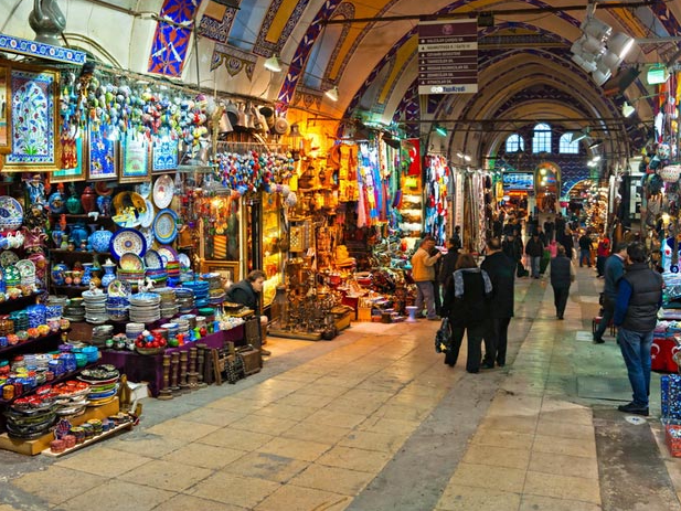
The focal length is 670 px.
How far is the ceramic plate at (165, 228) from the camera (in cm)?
729.3
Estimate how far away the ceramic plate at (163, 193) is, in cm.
723.0
